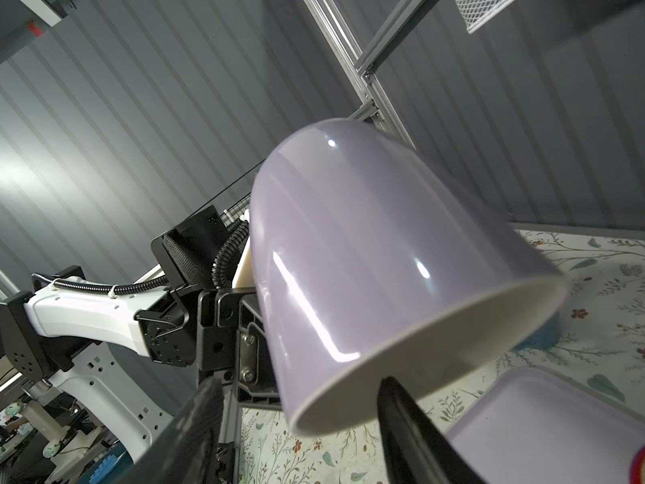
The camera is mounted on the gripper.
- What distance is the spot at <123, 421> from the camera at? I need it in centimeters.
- 37.9 centimeters
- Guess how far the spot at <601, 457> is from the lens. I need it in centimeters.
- 26.7 centimeters
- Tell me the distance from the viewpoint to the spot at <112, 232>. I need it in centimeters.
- 64.7 centimeters
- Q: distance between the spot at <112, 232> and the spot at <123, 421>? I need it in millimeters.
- 450 millimeters
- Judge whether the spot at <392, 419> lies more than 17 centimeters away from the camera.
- no
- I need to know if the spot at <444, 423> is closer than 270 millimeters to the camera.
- no
